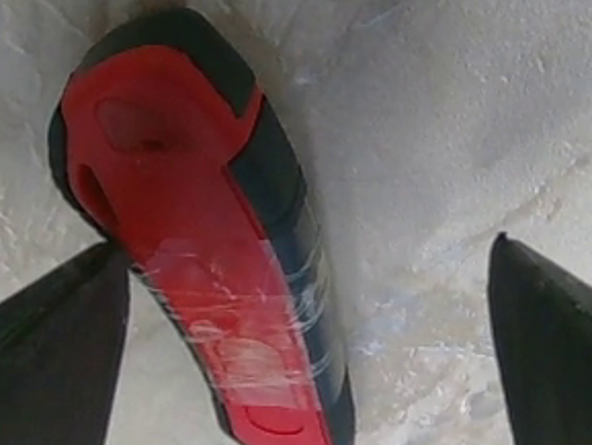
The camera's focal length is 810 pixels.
**is pixel 453,261 further away than 0.12 m from cam
Reply YES or NO.**
YES

**How far does pixel 396,70 lie from the point of view of this shot in meters? Use a full sentence.**
The distance between the camera and pixel 396,70 comes out to 0.142 m.

**What distance is pixel 500,402 from the camera at in meters? Tell me briefly.**
The range from the camera to pixel 500,402 is 0.234 m.

**Checking: how far is pixel 556,173 from my camera right now in meters? Tell me briefly.**
Pixel 556,173 has a depth from the camera of 0.164 m.

**In this photo, does pixel 293,11 lie less than 0.27 m from the point the shot was taken from? Reply YES or NO.**
YES

